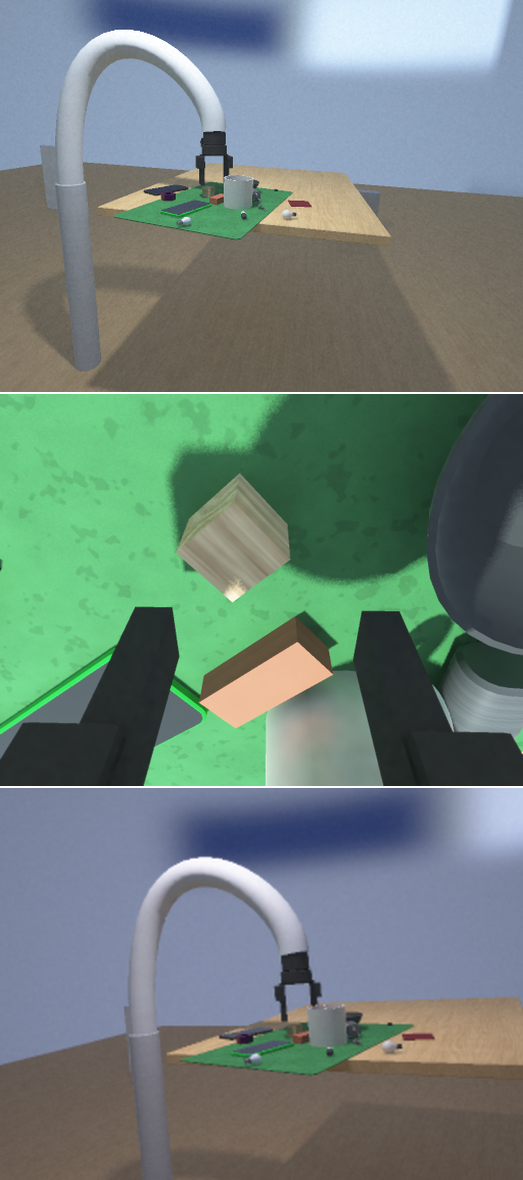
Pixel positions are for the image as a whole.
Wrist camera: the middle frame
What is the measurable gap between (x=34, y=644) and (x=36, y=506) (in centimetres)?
8.5

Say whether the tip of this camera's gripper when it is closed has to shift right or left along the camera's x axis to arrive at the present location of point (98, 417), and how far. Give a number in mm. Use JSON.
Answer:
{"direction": "left", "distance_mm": 64}

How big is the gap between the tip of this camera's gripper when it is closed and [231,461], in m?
0.070

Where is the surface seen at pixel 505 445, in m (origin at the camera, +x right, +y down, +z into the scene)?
(0.092, -0.055, 0.152)

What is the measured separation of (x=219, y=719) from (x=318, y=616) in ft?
0.329

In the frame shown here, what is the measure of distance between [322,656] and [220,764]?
0.132 metres

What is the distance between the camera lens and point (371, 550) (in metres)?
0.183

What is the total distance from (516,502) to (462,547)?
28 millimetres

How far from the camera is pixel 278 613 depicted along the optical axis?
0.205 m

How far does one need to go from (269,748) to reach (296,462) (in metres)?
0.152

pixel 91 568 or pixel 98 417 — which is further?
pixel 91 568

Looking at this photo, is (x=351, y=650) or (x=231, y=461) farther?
(x=351, y=650)

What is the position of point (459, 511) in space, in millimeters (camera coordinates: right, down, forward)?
(78, -31, 159)

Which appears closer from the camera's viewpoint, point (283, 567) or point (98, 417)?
point (98, 417)

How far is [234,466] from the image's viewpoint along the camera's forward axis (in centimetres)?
16.2

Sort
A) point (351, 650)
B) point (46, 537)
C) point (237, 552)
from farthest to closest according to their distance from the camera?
point (351, 650)
point (46, 537)
point (237, 552)

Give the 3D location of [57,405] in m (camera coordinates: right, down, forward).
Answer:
(-0.076, -0.069, 0.150)

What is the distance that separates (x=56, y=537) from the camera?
182mm

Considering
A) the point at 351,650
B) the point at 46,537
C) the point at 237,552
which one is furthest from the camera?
the point at 351,650

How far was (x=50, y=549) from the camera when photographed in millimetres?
186

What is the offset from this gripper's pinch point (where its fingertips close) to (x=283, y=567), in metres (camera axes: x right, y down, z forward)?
(0.008, -0.027, 0.037)

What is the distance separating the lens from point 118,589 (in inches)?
7.79

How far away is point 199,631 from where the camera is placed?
8.37 inches

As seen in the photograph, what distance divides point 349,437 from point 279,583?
7.3cm

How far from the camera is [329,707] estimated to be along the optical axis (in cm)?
20.9

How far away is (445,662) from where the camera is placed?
8.77 inches
